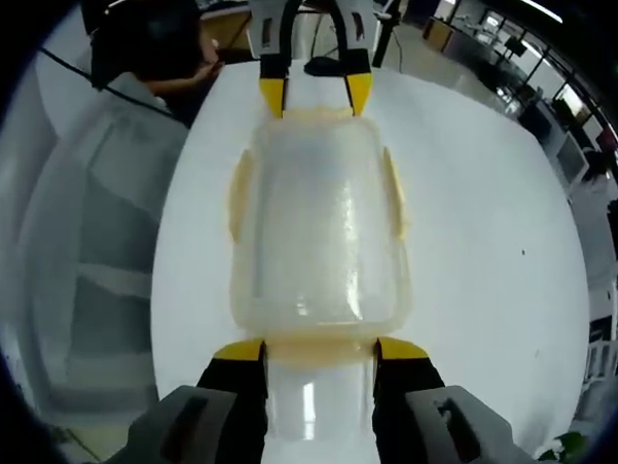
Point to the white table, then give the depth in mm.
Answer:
[491,250], 252 mm

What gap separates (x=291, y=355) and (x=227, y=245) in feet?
0.522

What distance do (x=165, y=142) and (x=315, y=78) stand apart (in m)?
0.316

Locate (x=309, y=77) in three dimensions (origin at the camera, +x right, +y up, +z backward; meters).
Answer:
(-0.004, 0.324, -0.374)

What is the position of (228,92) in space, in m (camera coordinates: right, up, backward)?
(-0.161, 0.275, -0.344)

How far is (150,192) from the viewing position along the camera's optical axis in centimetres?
25.0

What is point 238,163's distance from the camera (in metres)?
0.275

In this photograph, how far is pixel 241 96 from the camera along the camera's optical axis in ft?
1.108

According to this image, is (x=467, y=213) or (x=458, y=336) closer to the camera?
(x=458, y=336)

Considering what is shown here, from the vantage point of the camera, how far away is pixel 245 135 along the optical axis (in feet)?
0.972

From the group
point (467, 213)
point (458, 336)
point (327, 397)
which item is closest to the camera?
point (327, 397)

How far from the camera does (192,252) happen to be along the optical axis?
22.6 centimetres

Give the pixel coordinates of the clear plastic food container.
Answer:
(318,224)

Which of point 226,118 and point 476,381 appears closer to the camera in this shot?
point 476,381

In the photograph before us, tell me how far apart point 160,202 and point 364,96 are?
0.936ft

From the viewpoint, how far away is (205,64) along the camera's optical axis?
1.857 ft

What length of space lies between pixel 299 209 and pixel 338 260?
58 millimetres

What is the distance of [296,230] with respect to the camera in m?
0.190

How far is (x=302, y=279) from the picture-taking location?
0.577 ft
